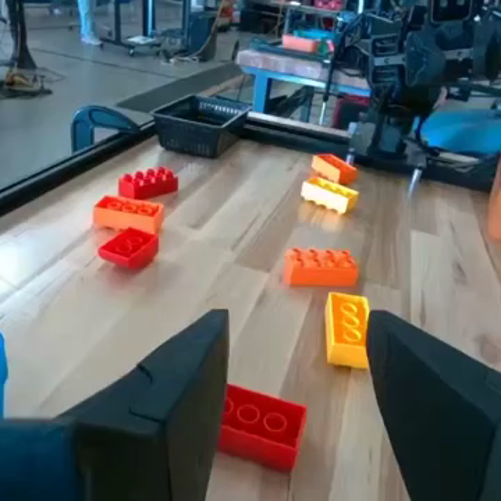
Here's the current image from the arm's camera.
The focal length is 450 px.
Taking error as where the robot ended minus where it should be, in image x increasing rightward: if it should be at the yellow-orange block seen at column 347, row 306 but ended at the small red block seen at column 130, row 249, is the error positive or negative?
Negative.
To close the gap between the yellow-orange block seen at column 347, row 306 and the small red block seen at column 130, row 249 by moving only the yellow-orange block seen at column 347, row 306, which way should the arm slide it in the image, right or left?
Left.
